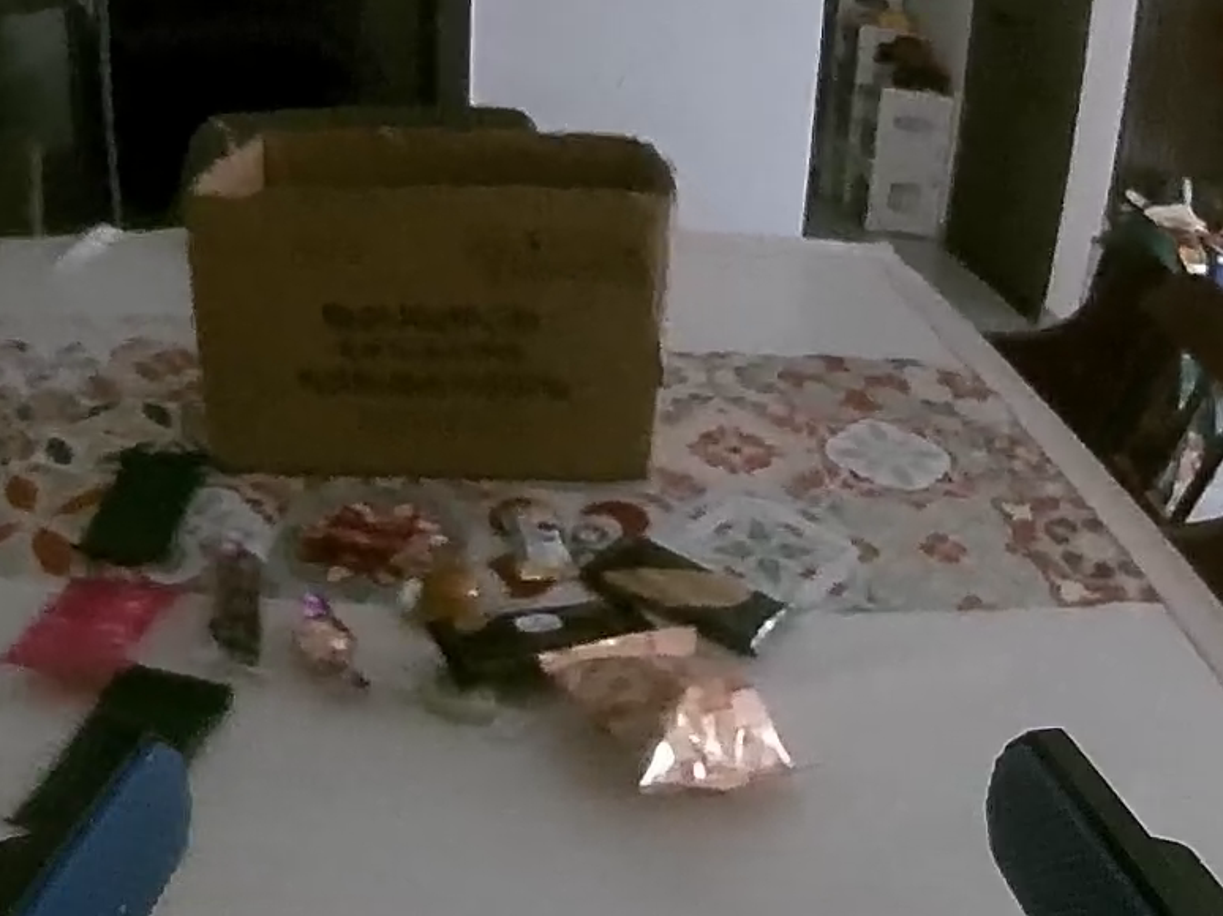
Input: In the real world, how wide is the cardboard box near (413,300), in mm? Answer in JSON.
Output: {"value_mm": 223}
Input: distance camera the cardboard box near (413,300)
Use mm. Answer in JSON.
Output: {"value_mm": 440}
